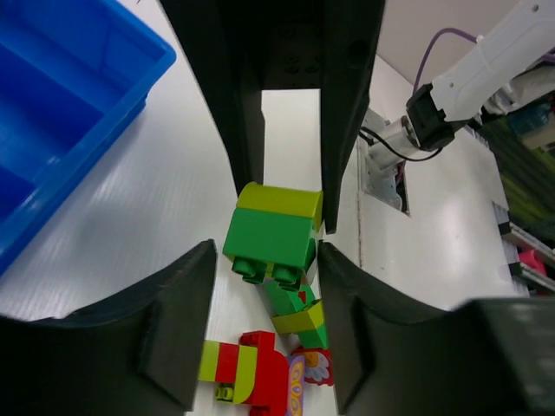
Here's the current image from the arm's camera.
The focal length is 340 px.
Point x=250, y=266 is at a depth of 12.8 centimeters.
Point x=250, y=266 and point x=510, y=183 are 397.0 centimeters apart.
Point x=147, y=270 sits 31.1 centimeters from the camera.
